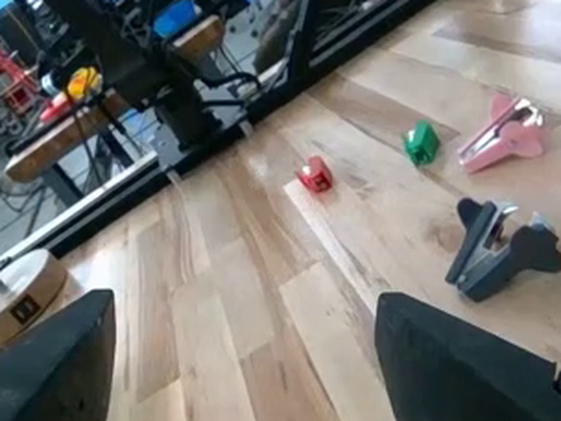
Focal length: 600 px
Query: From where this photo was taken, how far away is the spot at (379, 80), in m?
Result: About 0.658 meters
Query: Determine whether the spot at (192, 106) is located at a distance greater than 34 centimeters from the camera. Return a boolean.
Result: True
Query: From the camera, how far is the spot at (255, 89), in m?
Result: About 0.787 meters
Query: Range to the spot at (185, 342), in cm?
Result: About 44.3 centimeters
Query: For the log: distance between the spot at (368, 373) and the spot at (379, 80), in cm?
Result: About 40.5 centimeters
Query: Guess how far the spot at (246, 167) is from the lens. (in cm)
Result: About 66.3 centimeters
